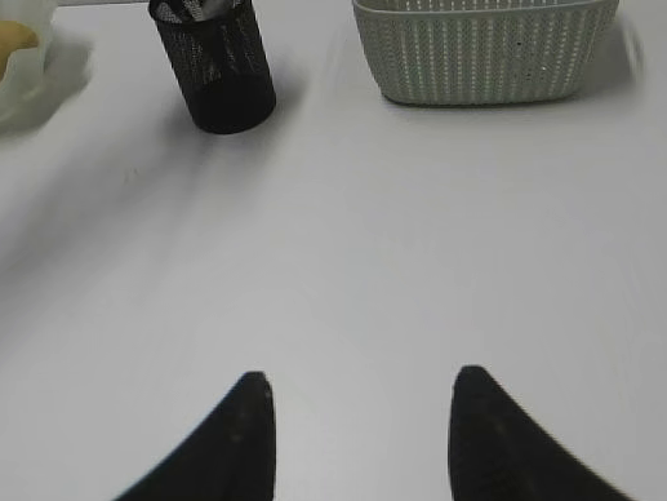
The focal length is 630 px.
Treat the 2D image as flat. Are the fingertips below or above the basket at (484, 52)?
below

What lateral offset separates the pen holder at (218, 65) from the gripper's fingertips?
left: 102mm

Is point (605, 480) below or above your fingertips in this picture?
below

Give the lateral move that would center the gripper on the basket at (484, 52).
right: 94mm

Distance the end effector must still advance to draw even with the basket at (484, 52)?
385mm

